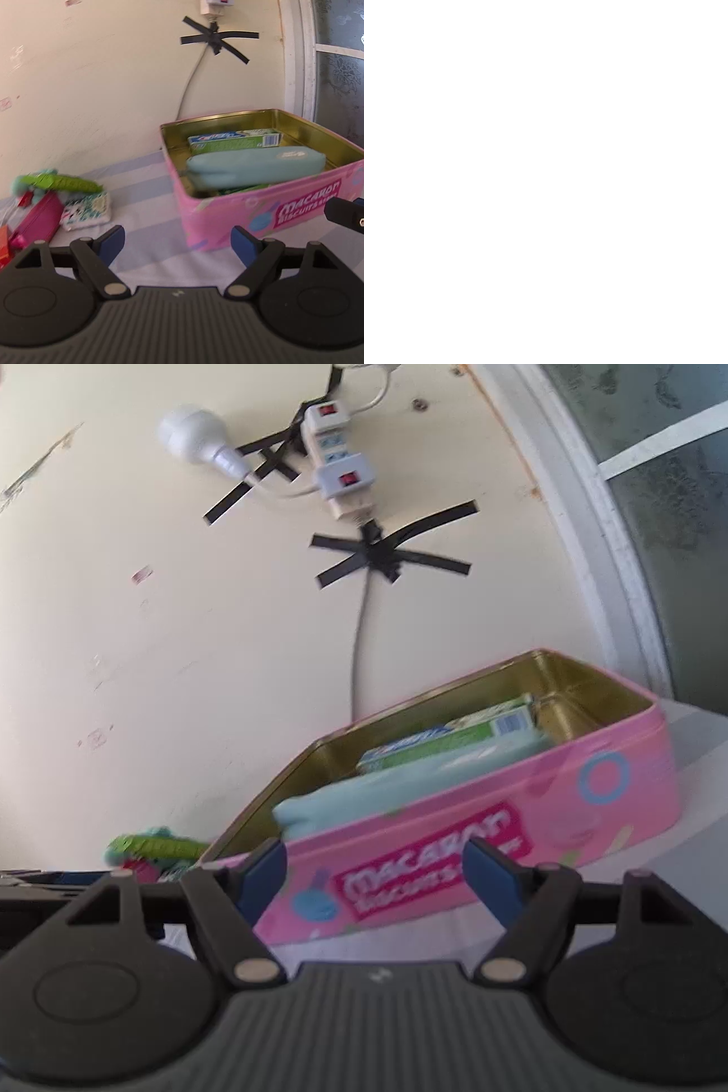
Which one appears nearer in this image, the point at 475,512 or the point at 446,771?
the point at 446,771

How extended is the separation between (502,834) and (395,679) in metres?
0.366

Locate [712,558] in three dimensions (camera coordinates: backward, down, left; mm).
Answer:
(-289, -183, -355)

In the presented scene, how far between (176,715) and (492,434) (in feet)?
1.977

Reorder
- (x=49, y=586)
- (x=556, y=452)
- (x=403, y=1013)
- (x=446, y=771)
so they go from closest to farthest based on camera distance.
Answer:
(x=403, y=1013), (x=446, y=771), (x=556, y=452), (x=49, y=586)

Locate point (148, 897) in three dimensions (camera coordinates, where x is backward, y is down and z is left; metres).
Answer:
(-0.078, 0.037, 0.048)

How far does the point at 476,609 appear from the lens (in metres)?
0.522

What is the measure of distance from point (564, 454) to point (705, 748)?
433 mm

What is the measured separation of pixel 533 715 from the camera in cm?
39.1

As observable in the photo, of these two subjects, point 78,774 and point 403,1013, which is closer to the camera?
point 403,1013

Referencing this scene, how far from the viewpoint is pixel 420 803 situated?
7.84 inches

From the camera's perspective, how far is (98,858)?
607mm

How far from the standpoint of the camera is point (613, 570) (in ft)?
1.515

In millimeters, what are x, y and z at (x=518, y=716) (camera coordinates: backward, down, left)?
(-392, -12, -153)

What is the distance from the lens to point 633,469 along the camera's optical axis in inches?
13.22

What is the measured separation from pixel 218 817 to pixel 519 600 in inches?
20.85

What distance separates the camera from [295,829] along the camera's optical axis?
299 millimetres

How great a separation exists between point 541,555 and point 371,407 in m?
0.301

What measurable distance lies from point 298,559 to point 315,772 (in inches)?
10.81

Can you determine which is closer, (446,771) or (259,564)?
(446,771)

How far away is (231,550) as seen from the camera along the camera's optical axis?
50.3cm

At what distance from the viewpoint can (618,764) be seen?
0.176 m

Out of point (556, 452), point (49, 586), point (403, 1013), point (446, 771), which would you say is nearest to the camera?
point (403, 1013)
